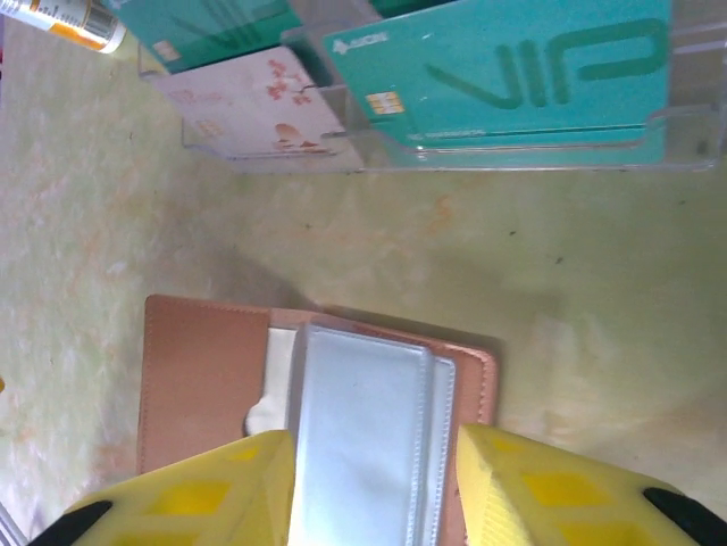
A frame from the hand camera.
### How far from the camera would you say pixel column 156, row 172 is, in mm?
278 mm from the camera.

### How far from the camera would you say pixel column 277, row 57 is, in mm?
141 mm from the camera.

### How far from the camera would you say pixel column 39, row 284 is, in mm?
401 mm from the camera.

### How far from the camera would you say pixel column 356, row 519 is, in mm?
169 mm from the camera.

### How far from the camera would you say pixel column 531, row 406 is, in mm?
139 mm from the camera.

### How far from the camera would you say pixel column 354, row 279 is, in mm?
181 mm from the camera.

